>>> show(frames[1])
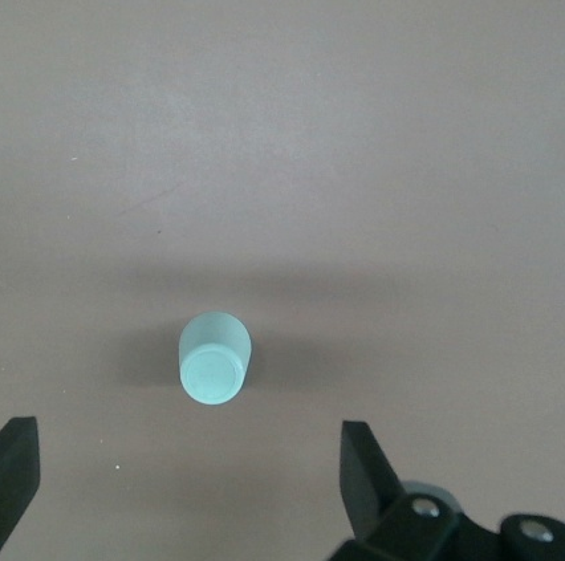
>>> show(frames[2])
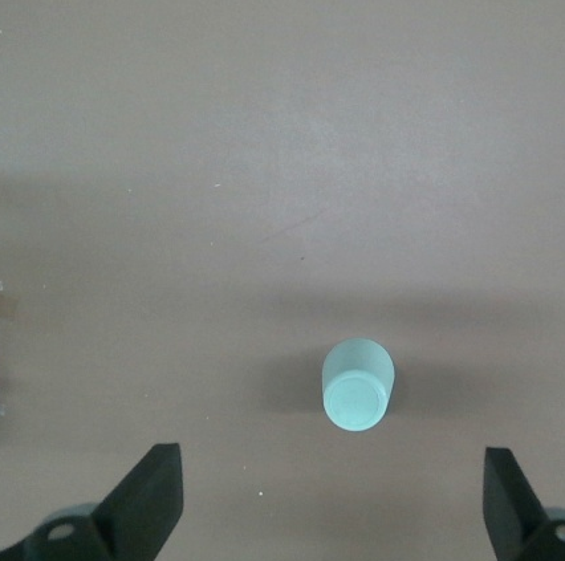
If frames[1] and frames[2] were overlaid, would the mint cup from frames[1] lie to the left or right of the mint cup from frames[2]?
Left
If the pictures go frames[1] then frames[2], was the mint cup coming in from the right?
No
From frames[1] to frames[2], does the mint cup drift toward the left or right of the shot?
Right
